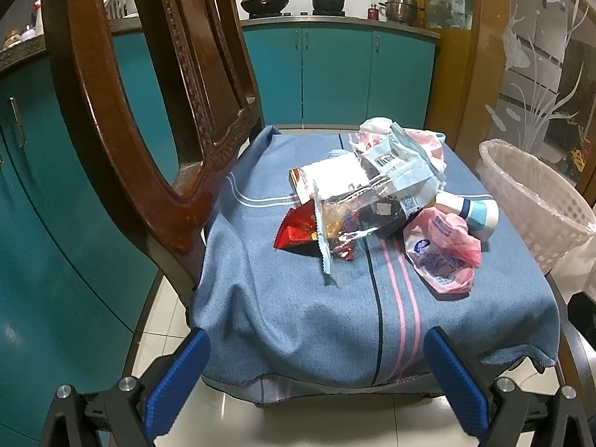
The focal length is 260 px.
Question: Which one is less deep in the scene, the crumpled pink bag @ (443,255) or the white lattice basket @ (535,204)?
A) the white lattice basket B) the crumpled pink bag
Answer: B

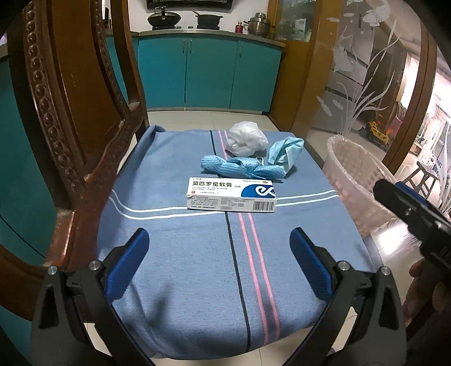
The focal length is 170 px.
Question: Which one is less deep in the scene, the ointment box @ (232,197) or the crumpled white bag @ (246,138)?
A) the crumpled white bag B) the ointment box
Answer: B

